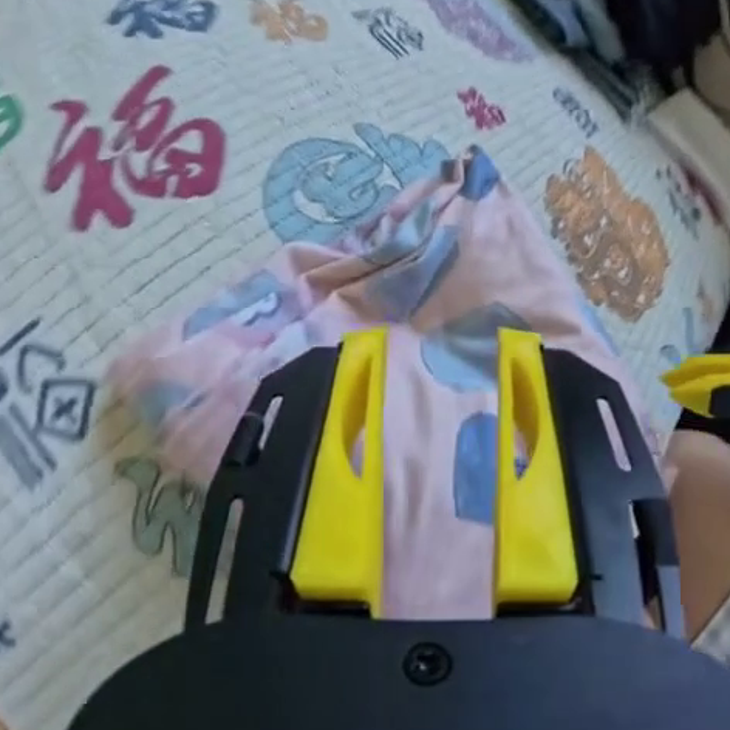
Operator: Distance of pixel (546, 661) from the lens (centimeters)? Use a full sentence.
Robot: From the lens, pixel (546, 661) is about 4.6 centimeters away.
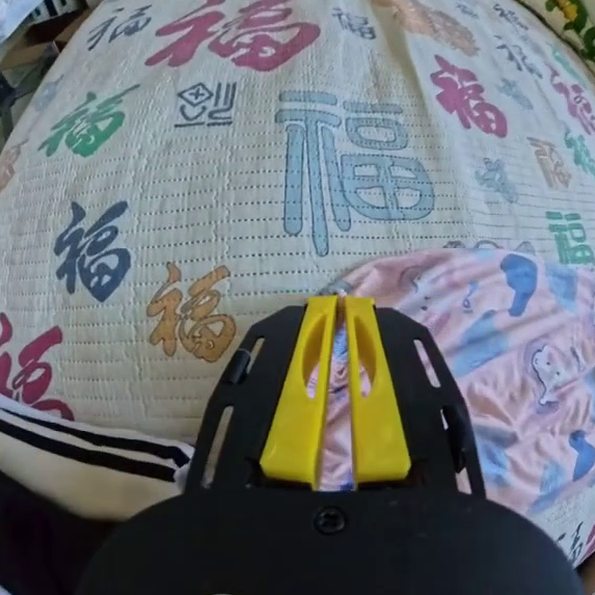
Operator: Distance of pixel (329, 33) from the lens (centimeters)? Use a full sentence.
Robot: From the lens, pixel (329, 33) is about 26.5 centimeters away.
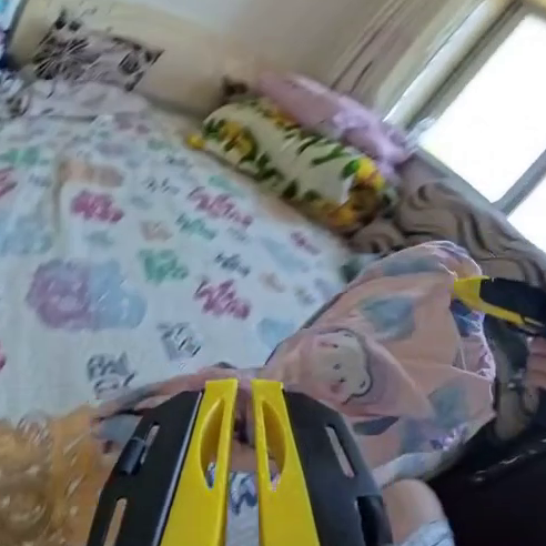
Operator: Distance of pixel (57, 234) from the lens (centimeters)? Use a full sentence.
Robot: From the lens, pixel (57, 234) is about 50.5 centimeters away.
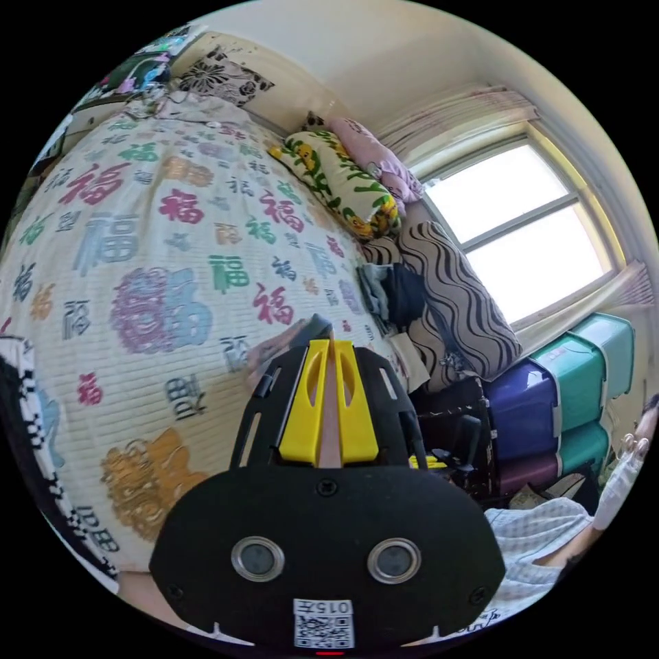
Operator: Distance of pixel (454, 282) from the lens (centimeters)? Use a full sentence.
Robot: From the lens, pixel (454, 282) is about 93.0 centimeters away.
